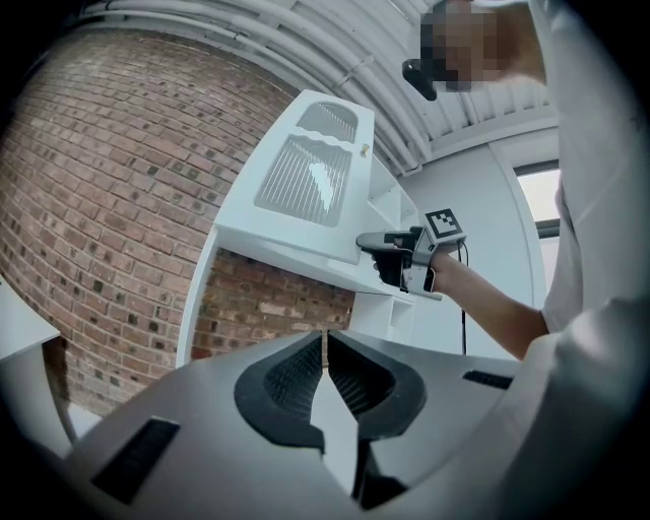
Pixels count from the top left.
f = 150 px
* **distance from camera to the surface at 384,218:** 66.1 centimetres.
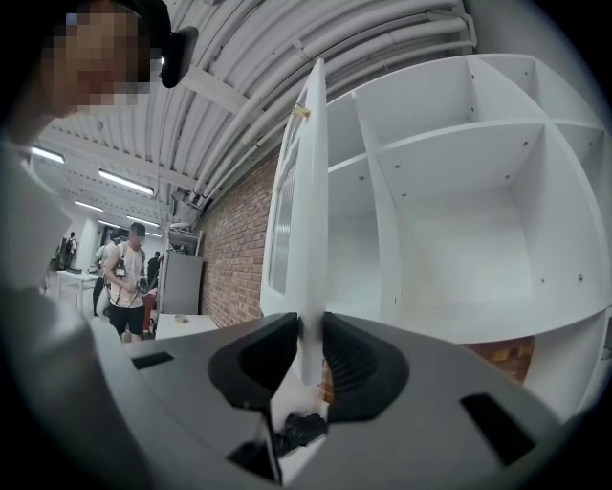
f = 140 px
* **distance from camera to the surface at 420,194:** 34.0 centimetres.
